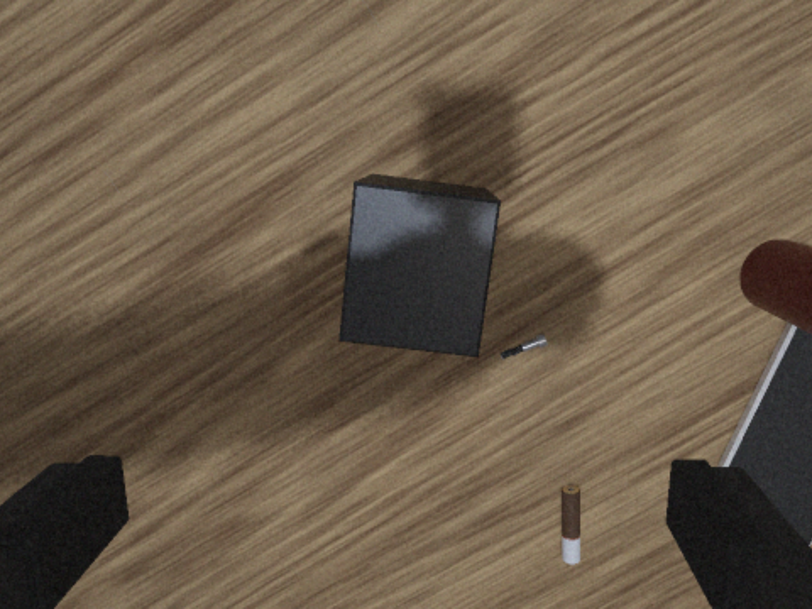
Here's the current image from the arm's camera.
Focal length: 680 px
You point straight at the battery at 570,525 after moving 2.9 inches right and 6.0 inches down.
The lateral correction needed for the phone at 811,422 is to the right.
The distance separating the bolt at 526,345 from the fingertips is 9.7 inches.
Measured at the fingertips, my distance to the block at 418,264 is 6.3 inches.
Measured left/right from the fingertips, the spot at pixel 599,438 sits 3.6 inches right.
From the end effector fingertips to the spot at pixel 406,117 it is 10.0 inches.
